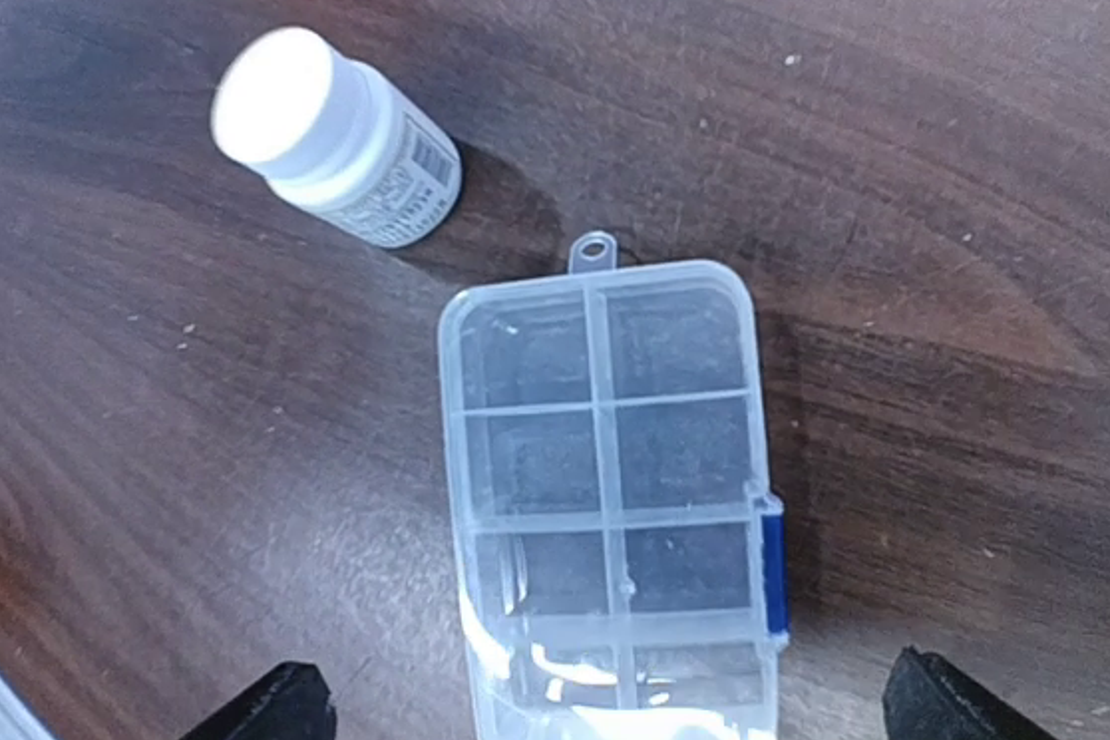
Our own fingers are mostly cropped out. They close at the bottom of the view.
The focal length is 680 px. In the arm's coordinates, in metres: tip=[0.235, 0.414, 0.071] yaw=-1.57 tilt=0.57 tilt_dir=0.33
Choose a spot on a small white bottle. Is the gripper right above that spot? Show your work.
Small white bottle: at (307, 114)
Spot straight below the gripper: (659, 614)
Gap right in the picture ~ -0.052 m
Gap up in the picture ~ 0.099 m
Picture right, in the arm's axes = (cos(yaw), sin(yaw)) = (cos(-1.57), sin(-1.57)) = (0.001, -1.000)
Picture up, in the arm's axes = (-sin(yaw), cos(yaw)) = (1.000, 0.001)
Move = gap right * picture right + gap up * picture up = -0.052 * (0.001, -1.000) + 0.099 * (1.000, 0.001) = (0.099, 0.052) m
Goal = tip + move = (0.235, 0.414) + (0.099, 0.052) = (0.334, 0.466) m
Length of the move = sqrt(0.099**2 + 0.052**2) = 0.112 m
Lined up (within 0.02 m)? 0.112 >= 0.02, so no
